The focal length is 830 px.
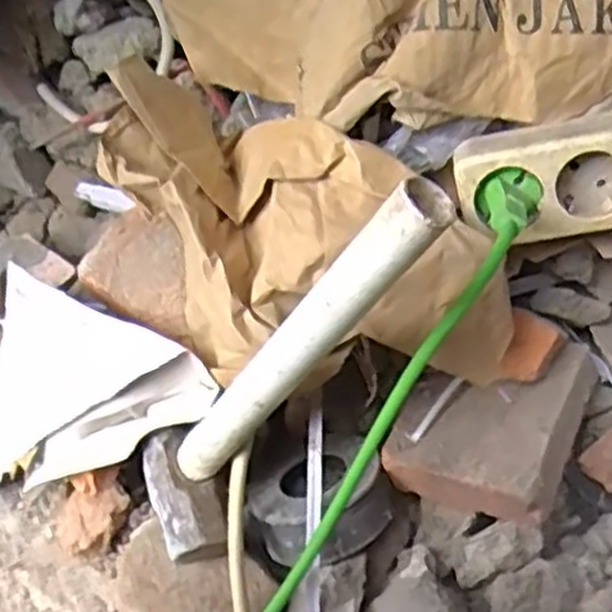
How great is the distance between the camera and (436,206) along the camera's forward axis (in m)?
0.34

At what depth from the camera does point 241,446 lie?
1.577 feet

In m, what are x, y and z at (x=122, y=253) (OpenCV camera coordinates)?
(-0.112, -0.032, 0.517)

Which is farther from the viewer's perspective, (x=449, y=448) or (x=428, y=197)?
(x=449, y=448)

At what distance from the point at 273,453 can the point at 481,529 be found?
142mm

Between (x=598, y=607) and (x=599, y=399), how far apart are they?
0.417 ft

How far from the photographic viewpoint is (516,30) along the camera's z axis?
0.45 meters

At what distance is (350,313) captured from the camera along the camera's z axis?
367 millimetres

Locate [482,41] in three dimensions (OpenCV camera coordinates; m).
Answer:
(0.097, -0.146, 0.450)

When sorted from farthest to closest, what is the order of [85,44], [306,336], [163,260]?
1. [85,44]
2. [163,260]
3. [306,336]

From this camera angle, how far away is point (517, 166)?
0.44m

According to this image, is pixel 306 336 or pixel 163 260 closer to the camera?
pixel 306 336

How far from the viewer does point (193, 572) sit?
1.675ft

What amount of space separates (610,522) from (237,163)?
321mm

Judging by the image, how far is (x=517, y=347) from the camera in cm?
48.2

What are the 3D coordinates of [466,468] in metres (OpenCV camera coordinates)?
(0.092, 0.093, 0.480)

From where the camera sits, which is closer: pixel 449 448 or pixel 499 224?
pixel 499 224

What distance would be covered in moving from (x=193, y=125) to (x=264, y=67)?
0.08 m

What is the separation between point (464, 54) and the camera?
0.45 metres

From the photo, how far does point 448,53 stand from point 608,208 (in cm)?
12.4

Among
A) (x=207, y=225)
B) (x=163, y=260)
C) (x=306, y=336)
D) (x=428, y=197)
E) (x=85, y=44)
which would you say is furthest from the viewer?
(x=85, y=44)

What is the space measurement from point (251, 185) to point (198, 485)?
178 mm

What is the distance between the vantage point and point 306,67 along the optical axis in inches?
18.89
